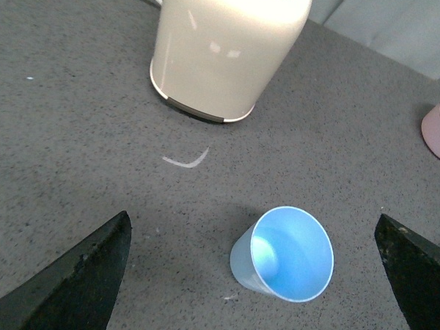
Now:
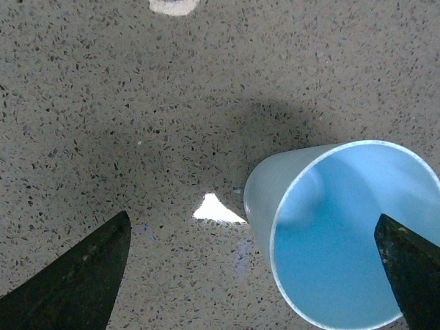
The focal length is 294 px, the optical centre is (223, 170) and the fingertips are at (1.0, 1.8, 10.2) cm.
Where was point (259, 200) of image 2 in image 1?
[239, 255]
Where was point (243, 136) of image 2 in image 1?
[231, 223]
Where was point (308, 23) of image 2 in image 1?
[265, 171]
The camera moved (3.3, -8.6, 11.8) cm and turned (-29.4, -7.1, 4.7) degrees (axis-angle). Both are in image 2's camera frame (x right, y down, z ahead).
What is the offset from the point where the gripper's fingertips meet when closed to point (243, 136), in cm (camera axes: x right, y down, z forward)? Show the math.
In image 1: (231, 223)
Lens distortion: small
With the camera's turn undone = (231, 223) rotated by (29.4, 7.1, -4.7) degrees = (268, 65)
Disparity in y = 65 − 136 = -71 px
Pixels from centre = 65 − 170 = -105 px
Depth = (focal length × move down − pixels from centre × move ahead) / disparity = (294 × (-8.6) − (-105) × 11.8) / (-71) = (-2528.4 − (-1239)) / (-71) = -1289.4 / (-71) = 18.2 cm
Right of the camera = (x − centre x) × depth / focal length = (243 − 223) × 18.2 / 294 = 1.2 cm
Down from the camera = (y − centre y) × depth / focal length = (136 − 170) × 18.2 / 294 = -2.1 cm
Offset = (right, down, depth) − fingertips = (1.2, -2.1, 18.2) − (1.0, 1.8, 10.2) = (0.2, -3.9, 8.0) cm
Between the fingers? no
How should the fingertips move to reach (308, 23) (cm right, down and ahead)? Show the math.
In image 1: (265, 171)
Lens distortion: small
With the camera's turn undone = (265, 171) rotated by (29.4, 7.1, -4.7) degrees = (306, -3)
Disparity in y = -3 − 23 = -26 px
Pixels from centre = -3 − 170 = -173 px
Depth = (focal length × move down − pixels from centre × move ahead) / disparity = (294 × (-8.6) − (-173) × 11.8) / (-26) = (-2528.4 − (-2041.4)) / (-26) = -487 / (-26) = 18.7 cm
Right of the camera ≈ 5.5 cm
Down from the camera ≈ -9.5 cm
Offset = (right, down, depth) − fingertips = (5.5, -9.5, 18.7) − (1.0, 1.8, 10.2) = (4.5, -11.3, 8.5) cm
Between the fingers? no
